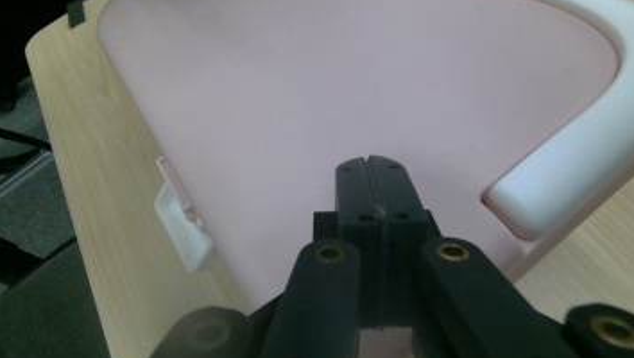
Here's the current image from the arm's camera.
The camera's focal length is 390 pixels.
What's the range from the camera to the spot at [199, 38]? Answer in a sentence.
=> The distance from the camera to the spot at [199, 38] is 17.5cm.
Depth estimate for the spot at [228, 49], please. Answer in a sentence.
=> By my estimate, the spot at [228, 49] is 16.9cm from the camera.
Give me the range from the camera to the spot at [13, 246]. Answer in a sentence.
=> Along the camera's viewing axis, the spot at [13, 246] is 54.0cm out.
Is it the spot at [113, 113] or the spot at [539, 178] that's farther from the camera? Answer in a sentence.
=> Between the spot at [113, 113] and the spot at [539, 178], the object deeper in the scene is the spot at [113, 113].
